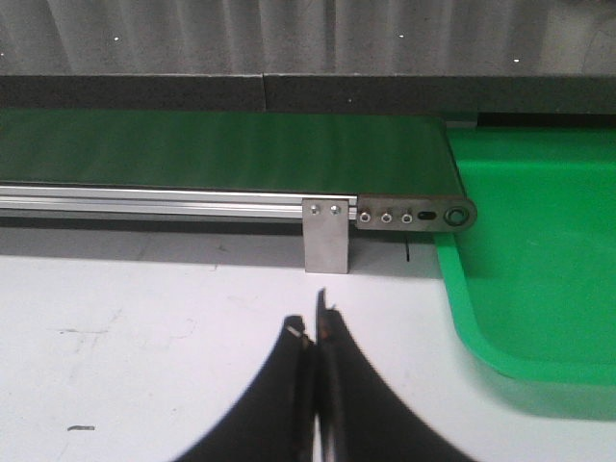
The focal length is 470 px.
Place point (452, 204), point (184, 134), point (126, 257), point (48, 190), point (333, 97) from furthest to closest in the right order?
point (333, 97) > point (184, 134) > point (126, 257) > point (48, 190) > point (452, 204)

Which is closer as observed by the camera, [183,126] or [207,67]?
[183,126]

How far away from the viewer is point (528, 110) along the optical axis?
1.556 ft

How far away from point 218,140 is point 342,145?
4.20 inches

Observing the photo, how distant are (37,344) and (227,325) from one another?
12.6cm

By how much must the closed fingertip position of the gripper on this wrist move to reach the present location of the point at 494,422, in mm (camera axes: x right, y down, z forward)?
(100, 78, 144)

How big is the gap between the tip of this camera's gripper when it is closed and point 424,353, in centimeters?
20.5

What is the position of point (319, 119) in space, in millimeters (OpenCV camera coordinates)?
(13, -93, 441)

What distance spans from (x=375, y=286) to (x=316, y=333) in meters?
0.261

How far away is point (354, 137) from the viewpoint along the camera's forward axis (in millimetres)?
411

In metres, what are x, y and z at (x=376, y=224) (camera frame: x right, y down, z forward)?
(0.051, 0.003, 0.334)

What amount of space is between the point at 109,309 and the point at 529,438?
0.919 ft

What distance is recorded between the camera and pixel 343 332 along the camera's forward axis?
10.0 centimetres

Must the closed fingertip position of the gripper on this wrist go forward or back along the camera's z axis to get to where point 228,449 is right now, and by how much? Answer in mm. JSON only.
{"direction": "back", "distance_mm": 53}

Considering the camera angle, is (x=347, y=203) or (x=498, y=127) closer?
(x=347, y=203)

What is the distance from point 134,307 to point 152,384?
7.3 centimetres

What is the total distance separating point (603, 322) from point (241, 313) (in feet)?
0.799

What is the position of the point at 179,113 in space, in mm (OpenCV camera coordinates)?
(-121, -103, 460)

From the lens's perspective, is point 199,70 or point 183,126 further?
point 199,70

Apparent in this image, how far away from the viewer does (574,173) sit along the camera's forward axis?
1.593ft

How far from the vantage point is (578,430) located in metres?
0.254

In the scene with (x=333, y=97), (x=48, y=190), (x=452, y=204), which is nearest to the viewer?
(x=452, y=204)

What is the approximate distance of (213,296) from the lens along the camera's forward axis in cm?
35.1

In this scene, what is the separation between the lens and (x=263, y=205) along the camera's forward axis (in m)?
0.341

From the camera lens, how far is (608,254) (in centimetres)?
37.5

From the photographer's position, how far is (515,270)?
36.3 cm

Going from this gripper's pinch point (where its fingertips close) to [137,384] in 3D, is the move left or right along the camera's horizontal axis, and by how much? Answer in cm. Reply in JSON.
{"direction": "left", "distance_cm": 10.5}
